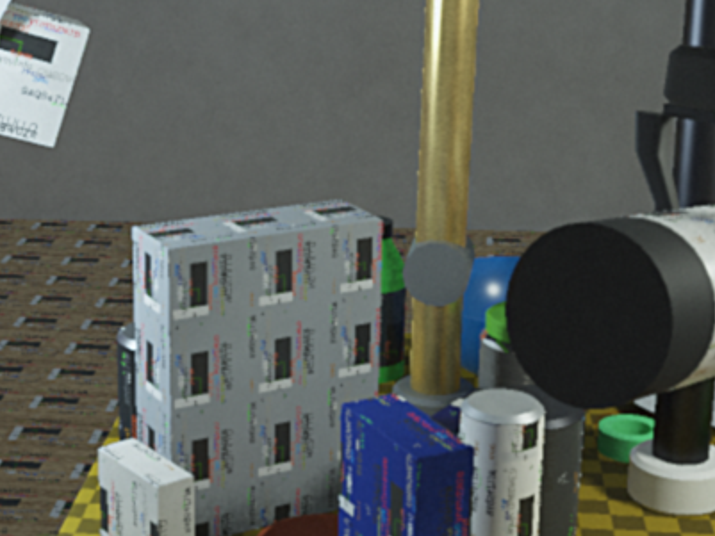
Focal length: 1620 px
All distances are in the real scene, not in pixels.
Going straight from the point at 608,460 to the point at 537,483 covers 253 millimetres.
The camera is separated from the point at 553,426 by 1077 millimetres.
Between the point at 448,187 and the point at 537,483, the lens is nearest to the point at 537,483.
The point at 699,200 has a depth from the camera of 1138 millimetres.
